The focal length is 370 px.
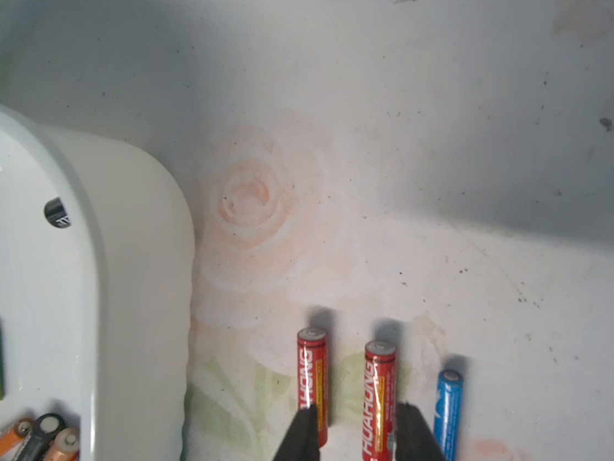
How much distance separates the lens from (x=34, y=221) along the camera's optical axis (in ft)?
0.703

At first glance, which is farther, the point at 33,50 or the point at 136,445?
the point at 33,50

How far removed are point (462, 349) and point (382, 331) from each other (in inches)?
1.32

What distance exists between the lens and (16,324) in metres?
0.232

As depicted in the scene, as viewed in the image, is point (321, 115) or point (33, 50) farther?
point (33, 50)

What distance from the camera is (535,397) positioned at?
0.473 feet

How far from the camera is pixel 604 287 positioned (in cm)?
12.9

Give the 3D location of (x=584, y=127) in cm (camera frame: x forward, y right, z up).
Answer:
(12.2, 10.1, 3.4)

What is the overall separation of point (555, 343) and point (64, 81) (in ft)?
0.821

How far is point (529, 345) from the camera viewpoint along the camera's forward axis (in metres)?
0.142

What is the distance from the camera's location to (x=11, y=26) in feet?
0.651

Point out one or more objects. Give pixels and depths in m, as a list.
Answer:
- light-blue battery (449, 411): 0.148 m

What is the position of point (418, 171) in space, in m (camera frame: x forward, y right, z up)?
(0.144, 0.045, 0.022)

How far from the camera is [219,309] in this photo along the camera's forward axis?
0.186m

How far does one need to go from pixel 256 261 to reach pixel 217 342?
0.045m

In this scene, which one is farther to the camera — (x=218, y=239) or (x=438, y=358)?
(x=218, y=239)

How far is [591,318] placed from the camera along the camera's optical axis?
0.434 ft
